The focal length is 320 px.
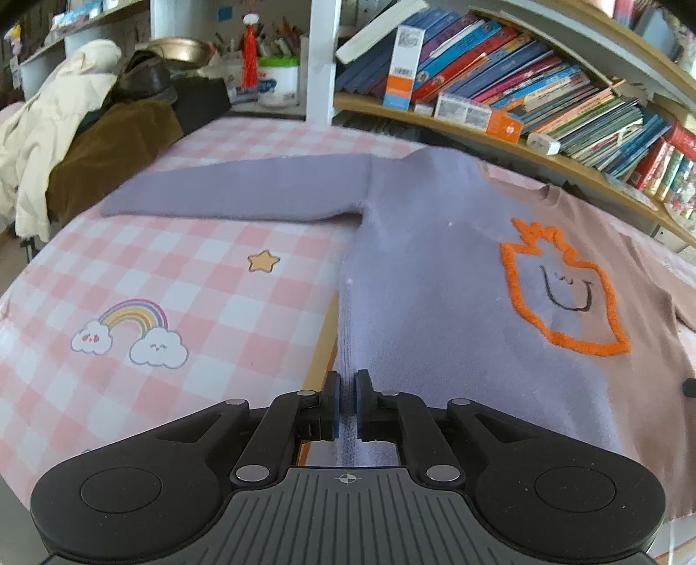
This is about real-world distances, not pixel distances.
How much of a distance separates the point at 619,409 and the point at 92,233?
1.618 feet

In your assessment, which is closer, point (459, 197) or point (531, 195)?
point (459, 197)

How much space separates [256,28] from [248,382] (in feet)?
2.507

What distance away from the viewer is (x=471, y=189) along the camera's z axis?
330 mm

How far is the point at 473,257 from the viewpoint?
246 mm

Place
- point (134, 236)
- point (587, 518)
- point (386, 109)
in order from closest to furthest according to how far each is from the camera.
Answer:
1. point (587, 518)
2. point (134, 236)
3. point (386, 109)

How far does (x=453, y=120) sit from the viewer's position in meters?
0.441

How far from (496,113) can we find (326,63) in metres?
0.273

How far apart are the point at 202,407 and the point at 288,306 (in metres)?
0.089

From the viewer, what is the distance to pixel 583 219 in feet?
1.129

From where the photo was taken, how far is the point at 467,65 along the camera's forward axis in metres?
0.409

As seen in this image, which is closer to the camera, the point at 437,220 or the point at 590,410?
the point at 590,410

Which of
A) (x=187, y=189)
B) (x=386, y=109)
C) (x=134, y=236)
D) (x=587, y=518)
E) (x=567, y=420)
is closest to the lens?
(x=587, y=518)

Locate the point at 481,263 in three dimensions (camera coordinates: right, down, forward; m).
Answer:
(0.105, -0.029, 0.244)

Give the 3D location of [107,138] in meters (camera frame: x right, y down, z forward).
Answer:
(-0.309, -0.206, 0.289)

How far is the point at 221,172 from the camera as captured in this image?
1.101 feet

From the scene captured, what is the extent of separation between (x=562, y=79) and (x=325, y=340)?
1.873ft

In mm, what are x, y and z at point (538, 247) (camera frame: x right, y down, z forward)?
(191, -52, 286)

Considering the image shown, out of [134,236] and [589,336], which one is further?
[134,236]

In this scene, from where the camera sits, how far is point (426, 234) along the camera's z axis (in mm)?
259

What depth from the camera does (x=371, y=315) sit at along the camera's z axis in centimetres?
19.7

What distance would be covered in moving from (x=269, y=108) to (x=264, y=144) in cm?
19.2

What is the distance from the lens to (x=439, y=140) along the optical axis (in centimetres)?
57.7
